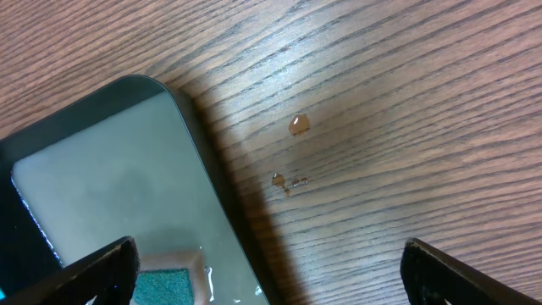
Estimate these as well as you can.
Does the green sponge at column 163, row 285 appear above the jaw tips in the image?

No.

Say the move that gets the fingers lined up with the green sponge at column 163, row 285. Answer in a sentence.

Getting the TCP in line with the green sponge at column 163, row 285 takes 7.5cm to the left and 9.5cm down.

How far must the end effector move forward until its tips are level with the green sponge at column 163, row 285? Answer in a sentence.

Ignoring sideways offset, the green sponge at column 163, row 285 is ahead of the fingertips along the gripper's pointing direction by 6.4cm.

